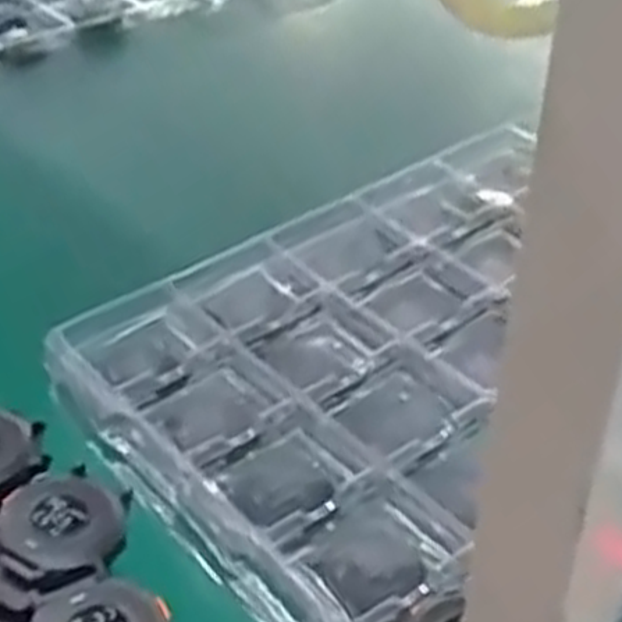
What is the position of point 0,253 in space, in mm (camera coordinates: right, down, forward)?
(-361, -67, 1264)

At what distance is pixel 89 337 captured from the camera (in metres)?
0.592

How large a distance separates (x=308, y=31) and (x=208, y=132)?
0.171 m

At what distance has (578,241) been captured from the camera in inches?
8.76

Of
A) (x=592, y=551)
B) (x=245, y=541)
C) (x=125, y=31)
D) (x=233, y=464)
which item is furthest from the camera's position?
(x=125, y=31)

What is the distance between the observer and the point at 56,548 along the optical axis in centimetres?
39.9

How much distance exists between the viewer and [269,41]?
108.7cm

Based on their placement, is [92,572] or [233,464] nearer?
[92,572]

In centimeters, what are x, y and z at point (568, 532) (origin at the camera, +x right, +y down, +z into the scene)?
(6.0, 5.2, 26.2)

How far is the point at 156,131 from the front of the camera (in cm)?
115.8

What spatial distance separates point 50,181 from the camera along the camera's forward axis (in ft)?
3.781

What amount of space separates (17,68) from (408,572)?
617 mm

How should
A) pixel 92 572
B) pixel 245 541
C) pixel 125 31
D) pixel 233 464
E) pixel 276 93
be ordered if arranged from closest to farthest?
pixel 92 572 < pixel 245 541 < pixel 233 464 < pixel 125 31 < pixel 276 93

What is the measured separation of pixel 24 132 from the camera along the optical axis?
3.390 ft

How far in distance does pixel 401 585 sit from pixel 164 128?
2.550 ft

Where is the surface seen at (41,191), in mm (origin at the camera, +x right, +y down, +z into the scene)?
(-289, -128, 1167)

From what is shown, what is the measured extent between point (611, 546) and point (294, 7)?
0.852 meters

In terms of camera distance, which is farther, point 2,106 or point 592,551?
point 2,106

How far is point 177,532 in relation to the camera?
505 mm

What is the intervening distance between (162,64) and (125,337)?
1.611 feet

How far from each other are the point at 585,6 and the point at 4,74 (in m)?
0.794

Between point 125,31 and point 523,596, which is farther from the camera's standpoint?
point 125,31

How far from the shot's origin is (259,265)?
2.166 feet
